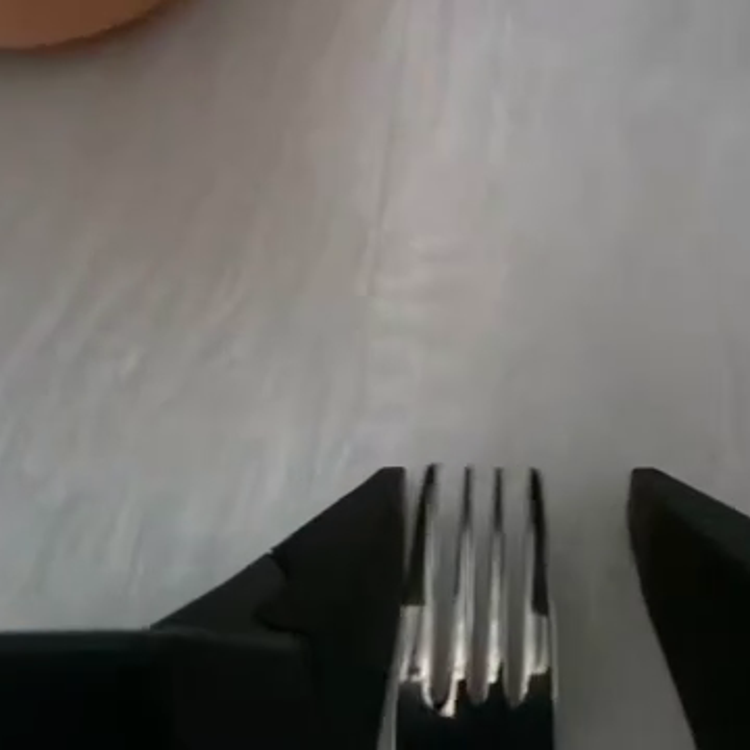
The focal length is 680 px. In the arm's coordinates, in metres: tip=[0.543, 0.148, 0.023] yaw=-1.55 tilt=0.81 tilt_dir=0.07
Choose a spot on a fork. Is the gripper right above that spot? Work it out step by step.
Fork: pixel (476, 698)
Where the gripper would land: (518, 499)
Offset right in the picture ~ -0.008 m
Offset up in the picture ~ -0.030 m
Picture right, in the arm's axes = (cos(yaw), sin(yaw)) = (cos(-1.55), sin(-1.55)) = (0.021, -1.000)
Picture up, in the arm's axes = (-sin(yaw), cos(yaw)) = (1.000, 0.021)
Move = offset right * picture right + offset up * picture up = -0.008 * (0.021, -1.000) + (-0.030) * (1.000, 0.021) = (-0.030, 0.007) m
Goal = tip + move = (0.543, 0.148) + (-0.030, 0.007) = (0.513, 0.155) m
Length of the move = sqrt((-0.030)**2 + 0.007**2) = 0.031 m
Lined up (within 0.02 m)? 0.031 >= 0.02, so no
